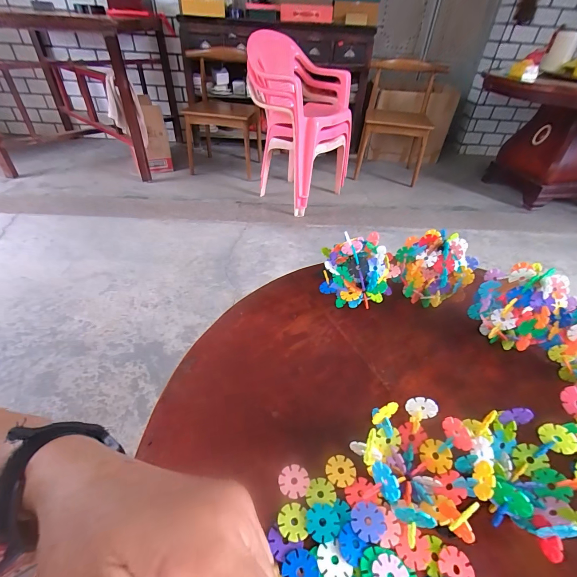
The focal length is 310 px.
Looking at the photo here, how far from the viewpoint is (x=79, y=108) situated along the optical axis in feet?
7.17

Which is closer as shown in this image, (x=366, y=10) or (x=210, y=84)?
(x=366, y=10)

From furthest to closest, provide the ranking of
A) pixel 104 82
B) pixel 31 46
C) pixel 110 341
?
pixel 31 46 > pixel 104 82 > pixel 110 341

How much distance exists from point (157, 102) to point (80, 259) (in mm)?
1453

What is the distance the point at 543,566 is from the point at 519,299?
0.29 metres

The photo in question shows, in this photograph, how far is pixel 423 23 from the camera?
215.2 centimetres

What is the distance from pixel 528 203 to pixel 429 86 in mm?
956

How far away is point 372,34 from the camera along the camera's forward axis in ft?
6.37

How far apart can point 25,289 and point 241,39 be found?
1883 mm

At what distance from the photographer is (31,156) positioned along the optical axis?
1.97 meters

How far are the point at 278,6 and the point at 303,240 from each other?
1502 millimetres

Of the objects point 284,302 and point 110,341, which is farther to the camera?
point 110,341

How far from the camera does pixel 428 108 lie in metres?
2.08

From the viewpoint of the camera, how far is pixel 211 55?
198.2 cm

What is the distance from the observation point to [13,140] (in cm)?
193.4

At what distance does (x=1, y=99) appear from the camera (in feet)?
6.64

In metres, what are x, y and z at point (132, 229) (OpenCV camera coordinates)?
(-0.795, -0.302, 1.601)

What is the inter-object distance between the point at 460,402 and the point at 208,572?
0.41 metres

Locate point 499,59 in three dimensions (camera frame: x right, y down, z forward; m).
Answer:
(1.420, -1.543, 2.113)

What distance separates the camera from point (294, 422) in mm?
382

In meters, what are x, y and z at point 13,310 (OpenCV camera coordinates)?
(-0.998, 0.080, 1.138)

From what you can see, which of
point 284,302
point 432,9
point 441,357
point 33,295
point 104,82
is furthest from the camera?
point 432,9

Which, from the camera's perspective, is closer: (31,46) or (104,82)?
(104,82)
